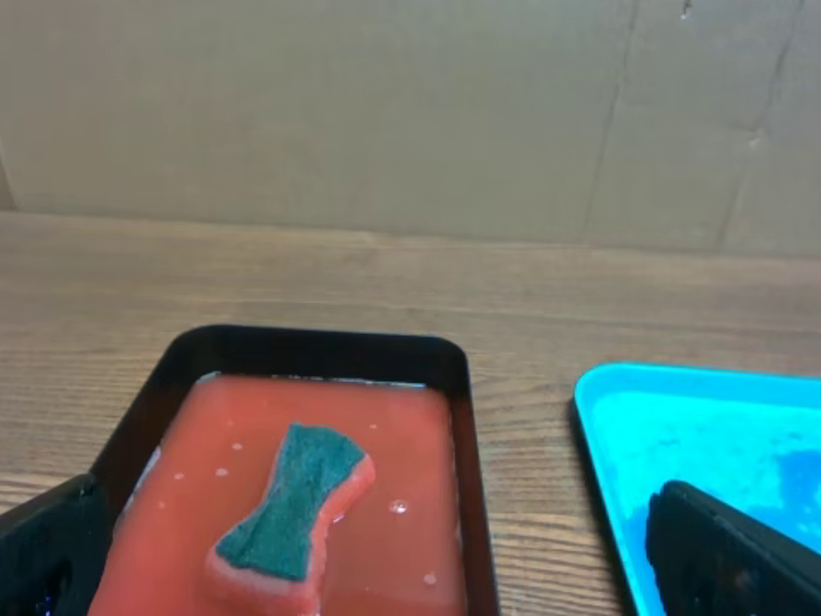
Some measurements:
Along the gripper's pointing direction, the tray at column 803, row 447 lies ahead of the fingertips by 7.8 inches.
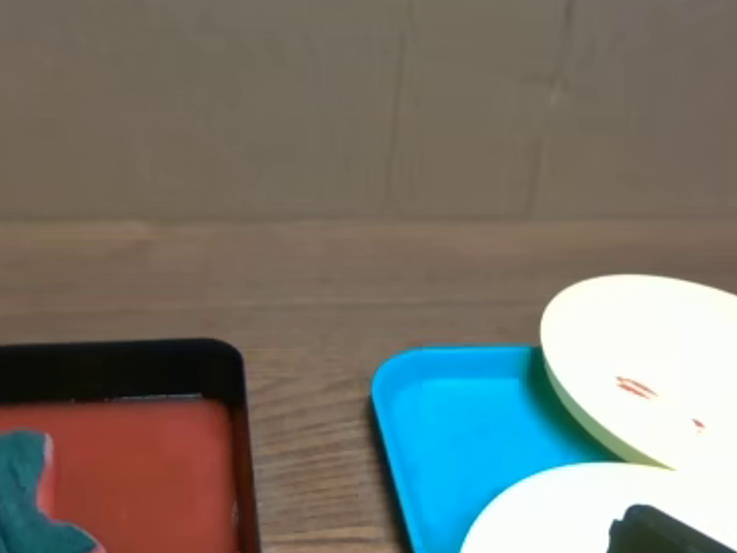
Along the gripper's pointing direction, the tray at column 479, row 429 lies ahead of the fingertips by 8.9 inches.
